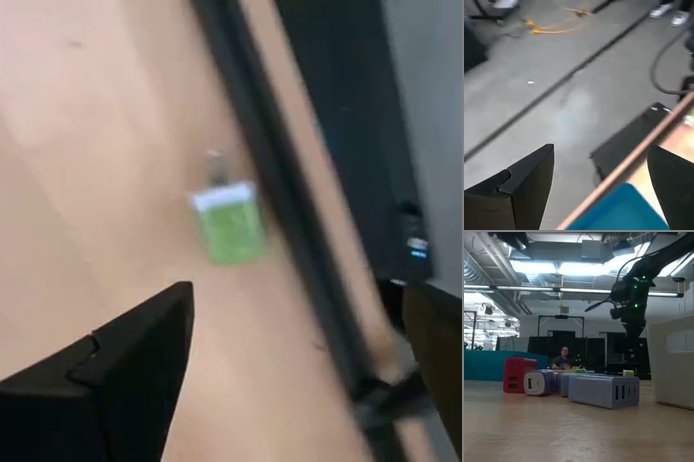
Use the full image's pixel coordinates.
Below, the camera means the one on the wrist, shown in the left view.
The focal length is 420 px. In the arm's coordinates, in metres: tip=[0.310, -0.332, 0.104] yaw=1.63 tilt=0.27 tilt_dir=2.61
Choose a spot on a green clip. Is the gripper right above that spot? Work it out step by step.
Green clip: pixel (230, 221)
Where the gripper would land: (258, 242)
Error right in the picture ~ -0.013 m
Error up in the picture ~ 0.011 m
Picture right, in the arm's axes = (cos(yaw), sin(yaw)) = (cos(1.63), sin(1.63)) = (-0.059, 0.998)
Picture up, in the arm's axes = (-sin(yaw), cos(yaw)) = (-0.998, -0.059)
Move = error right * picture right + error up * picture up = -0.013 * (-0.059, 0.998) + 0.011 * (-0.998, -0.059) = (-0.010, -0.014) m
New position = tip + move = (0.310, -0.332) + (-0.010, -0.014) = (0.300, -0.346) m
Distance to move = sqrt((-0.010)**2 + (-0.014)**2) = 0.017 m
Lined up (within 0.02 m)? 0.017 < 0.02, so yes
